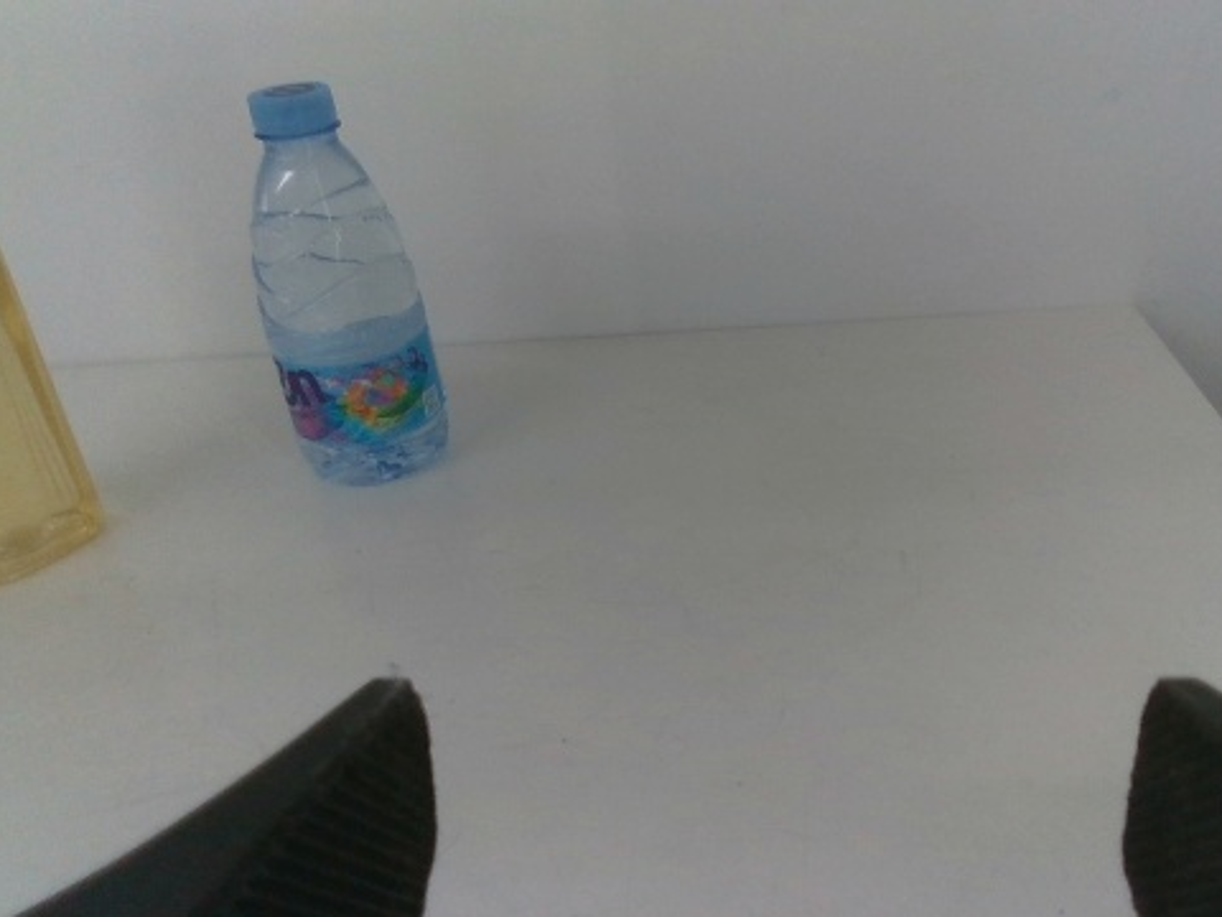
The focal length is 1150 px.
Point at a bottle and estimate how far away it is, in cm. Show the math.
Position in the image: (339, 296)
Opposite edges: (278, 87), (389, 476)
Size in pixels = √((389 − 278)² + (476 − 87)²) = 405 px
Real size ≈ 16.7 cm
Distance from the camera = focal length × real size / size in pixels = 1150 × 16.7 / 405 = 47.4 cm
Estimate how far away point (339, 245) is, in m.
0.472
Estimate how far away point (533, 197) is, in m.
0.609
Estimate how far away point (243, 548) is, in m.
0.480
